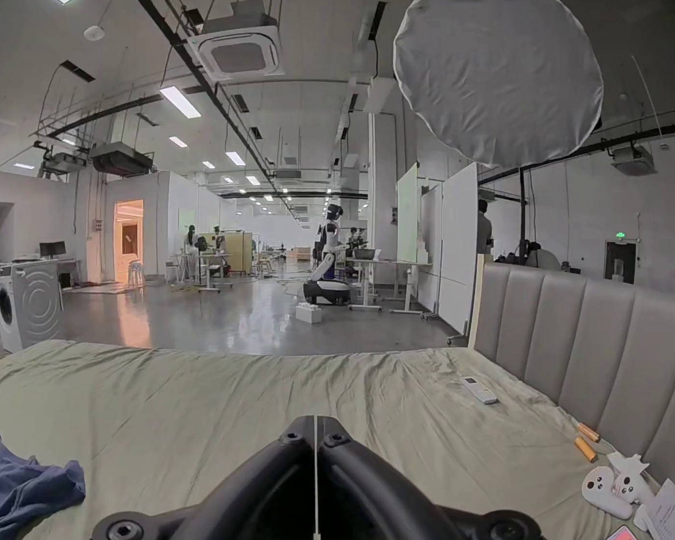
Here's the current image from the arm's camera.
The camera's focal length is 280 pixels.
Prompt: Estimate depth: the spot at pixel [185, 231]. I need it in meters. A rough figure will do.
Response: 6.7 meters

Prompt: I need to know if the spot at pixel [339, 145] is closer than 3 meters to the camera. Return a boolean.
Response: false

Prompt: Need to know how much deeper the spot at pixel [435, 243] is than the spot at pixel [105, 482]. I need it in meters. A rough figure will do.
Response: 3.3 meters

